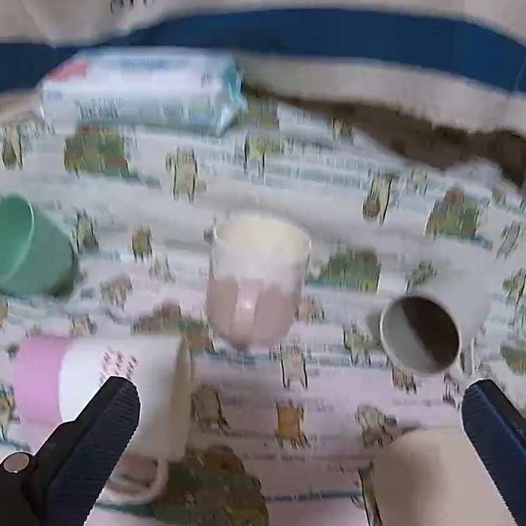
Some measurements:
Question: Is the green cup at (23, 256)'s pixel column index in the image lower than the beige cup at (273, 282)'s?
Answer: yes

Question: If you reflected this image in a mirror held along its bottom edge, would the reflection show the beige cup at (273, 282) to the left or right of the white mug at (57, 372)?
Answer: right

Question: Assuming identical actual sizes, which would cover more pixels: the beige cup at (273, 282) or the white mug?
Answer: the white mug

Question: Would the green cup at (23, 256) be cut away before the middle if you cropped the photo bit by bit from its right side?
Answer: no

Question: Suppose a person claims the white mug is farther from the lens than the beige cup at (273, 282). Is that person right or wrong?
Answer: wrong

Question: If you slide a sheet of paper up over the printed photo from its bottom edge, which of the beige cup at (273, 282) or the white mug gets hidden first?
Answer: the white mug

